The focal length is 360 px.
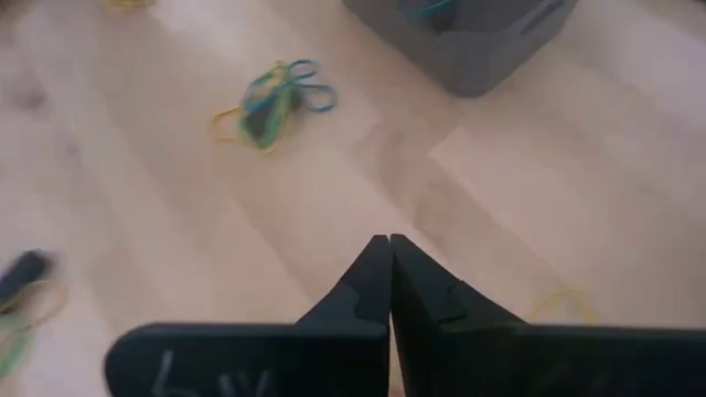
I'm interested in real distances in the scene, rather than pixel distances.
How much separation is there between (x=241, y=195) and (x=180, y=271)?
0.255 feet

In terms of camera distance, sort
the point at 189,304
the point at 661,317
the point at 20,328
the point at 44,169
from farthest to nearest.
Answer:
the point at 44,169 → the point at 20,328 → the point at 189,304 → the point at 661,317

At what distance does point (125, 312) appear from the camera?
0.286 m

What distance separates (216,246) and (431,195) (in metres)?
0.175

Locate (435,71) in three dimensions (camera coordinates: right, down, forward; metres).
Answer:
(0.067, -0.101, 0.285)

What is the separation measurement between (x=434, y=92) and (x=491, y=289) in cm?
16.2

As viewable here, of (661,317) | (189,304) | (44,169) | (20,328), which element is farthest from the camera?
(44,169)

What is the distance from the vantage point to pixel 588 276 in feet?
0.765

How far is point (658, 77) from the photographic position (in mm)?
266

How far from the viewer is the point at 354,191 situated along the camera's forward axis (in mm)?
283

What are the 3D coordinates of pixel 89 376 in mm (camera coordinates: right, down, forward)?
(-202, 138, 275)

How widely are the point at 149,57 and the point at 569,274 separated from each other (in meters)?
0.429

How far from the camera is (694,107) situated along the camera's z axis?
254mm

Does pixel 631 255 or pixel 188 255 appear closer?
pixel 631 255

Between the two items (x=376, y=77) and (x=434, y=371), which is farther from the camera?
(x=376, y=77)

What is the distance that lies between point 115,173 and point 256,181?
0.475 ft

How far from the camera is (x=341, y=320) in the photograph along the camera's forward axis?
5.9cm

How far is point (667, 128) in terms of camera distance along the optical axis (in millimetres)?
253

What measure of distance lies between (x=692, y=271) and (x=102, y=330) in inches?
16.65

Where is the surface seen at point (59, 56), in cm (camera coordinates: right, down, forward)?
(-32.7, -15.8, 39.9)

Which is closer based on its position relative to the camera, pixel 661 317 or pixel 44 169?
pixel 661 317

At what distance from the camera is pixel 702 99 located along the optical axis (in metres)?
0.255

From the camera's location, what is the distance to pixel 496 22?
0.215 metres
